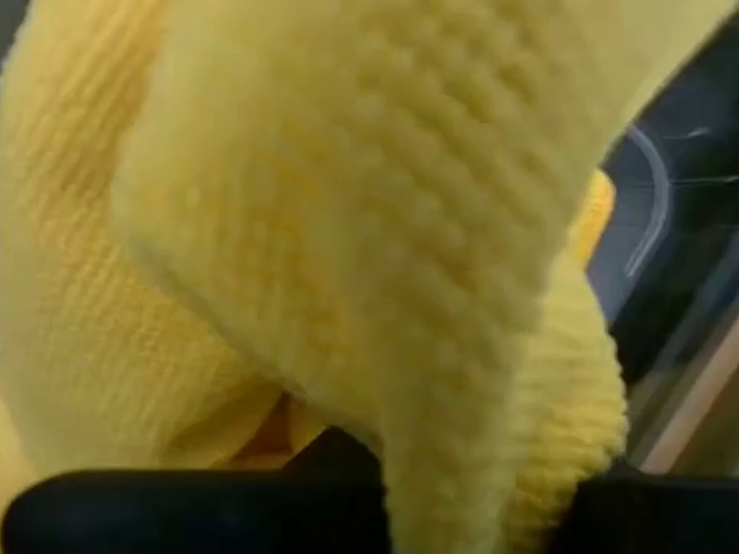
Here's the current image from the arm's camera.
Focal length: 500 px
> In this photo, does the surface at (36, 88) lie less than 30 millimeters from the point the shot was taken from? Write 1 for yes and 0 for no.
0
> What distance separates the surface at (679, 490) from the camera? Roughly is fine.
Depth: 34 millimeters.
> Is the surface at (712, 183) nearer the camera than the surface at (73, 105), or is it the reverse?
Looks like the surface at (73, 105).
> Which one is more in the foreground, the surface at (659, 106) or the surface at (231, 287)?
The surface at (231, 287) is nearer.
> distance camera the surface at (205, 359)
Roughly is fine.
I'd estimate 70 millimeters.
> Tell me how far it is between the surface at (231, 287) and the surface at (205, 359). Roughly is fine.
About 15 millimeters, straight-line.
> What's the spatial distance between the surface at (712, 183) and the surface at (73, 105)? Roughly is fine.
It comes to 182 millimeters.
